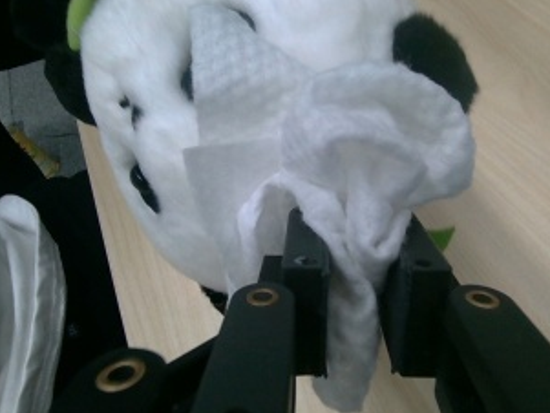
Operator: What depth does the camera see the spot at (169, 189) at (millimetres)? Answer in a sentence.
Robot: The camera is separated from the spot at (169, 189) by 112 mm.
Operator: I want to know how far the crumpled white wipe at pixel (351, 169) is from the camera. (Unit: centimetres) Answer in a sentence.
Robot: The camera sees the crumpled white wipe at pixel (351, 169) at a depth of 8.6 cm.
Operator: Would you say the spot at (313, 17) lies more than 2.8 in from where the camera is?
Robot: yep
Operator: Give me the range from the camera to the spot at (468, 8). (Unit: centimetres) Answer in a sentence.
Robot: The estimated depth of the spot at (468, 8) from the camera is 25.1 cm.
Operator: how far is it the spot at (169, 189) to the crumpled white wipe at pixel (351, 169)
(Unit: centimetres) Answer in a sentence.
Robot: Going straight from the spot at (169, 189) to the crumpled white wipe at pixel (351, 169) covers 5.3 cm.
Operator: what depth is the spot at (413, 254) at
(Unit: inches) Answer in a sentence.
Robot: The spot at (413, 254) lies at roughly 3.1 in from the camera.
